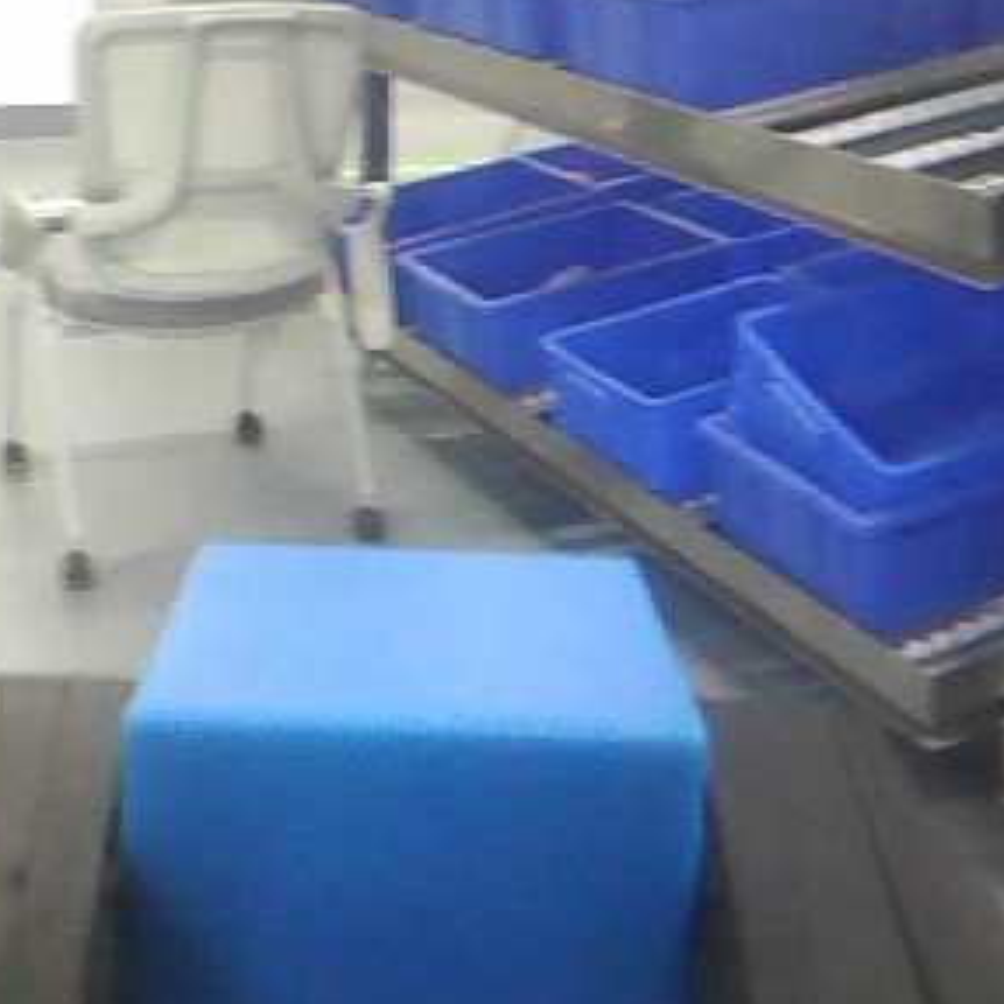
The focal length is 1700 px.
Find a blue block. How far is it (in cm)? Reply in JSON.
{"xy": [411, 813], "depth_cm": 9.1}
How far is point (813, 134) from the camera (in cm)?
181.7
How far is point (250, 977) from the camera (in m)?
0.09
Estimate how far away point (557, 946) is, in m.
0.09
